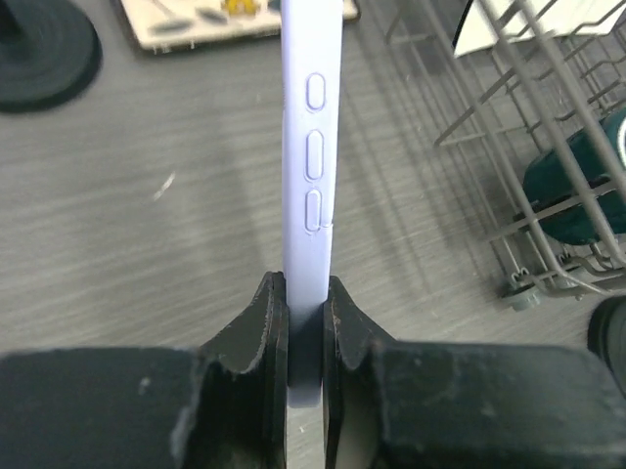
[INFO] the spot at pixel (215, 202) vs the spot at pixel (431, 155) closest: the spot at pixel (215, 202)
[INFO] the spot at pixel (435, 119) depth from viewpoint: 37.3 cm
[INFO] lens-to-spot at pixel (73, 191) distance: 27.1 cm
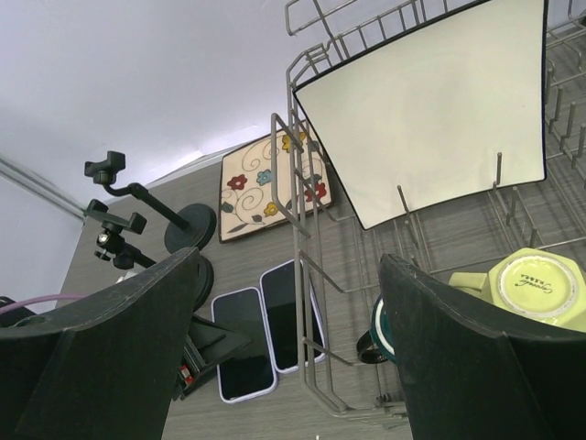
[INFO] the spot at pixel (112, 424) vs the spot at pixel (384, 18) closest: the spot at pixel (112, 424)
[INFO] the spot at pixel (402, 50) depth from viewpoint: 30.8 cm
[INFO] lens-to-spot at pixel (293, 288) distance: 50.8 cm
